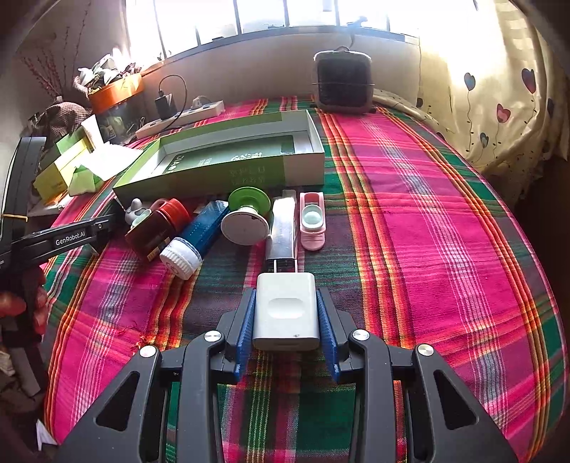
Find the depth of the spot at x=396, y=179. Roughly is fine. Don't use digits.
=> Twenty centimetres.
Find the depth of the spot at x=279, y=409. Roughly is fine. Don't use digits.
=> Nine centimetres.
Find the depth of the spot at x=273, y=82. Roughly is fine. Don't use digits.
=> Fifty-one centimetres.
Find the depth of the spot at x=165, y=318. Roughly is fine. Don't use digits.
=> Thirteen centimetres.
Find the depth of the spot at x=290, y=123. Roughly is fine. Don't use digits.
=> Twenty-nine centimetres.
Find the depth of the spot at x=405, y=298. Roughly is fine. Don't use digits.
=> Twelve centimetres.
